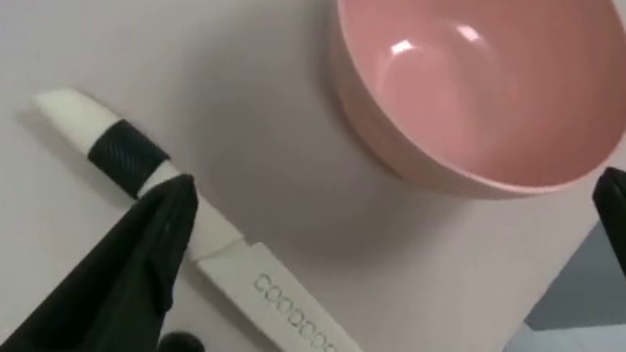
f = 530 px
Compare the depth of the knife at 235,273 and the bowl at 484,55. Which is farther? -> bowl
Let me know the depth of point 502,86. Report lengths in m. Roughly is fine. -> 0.30
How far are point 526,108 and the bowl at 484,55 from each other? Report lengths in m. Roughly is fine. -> 0.04
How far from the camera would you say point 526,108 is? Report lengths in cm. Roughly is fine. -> 28
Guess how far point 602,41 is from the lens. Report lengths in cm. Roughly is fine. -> 26
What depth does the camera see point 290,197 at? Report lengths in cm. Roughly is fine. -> 26
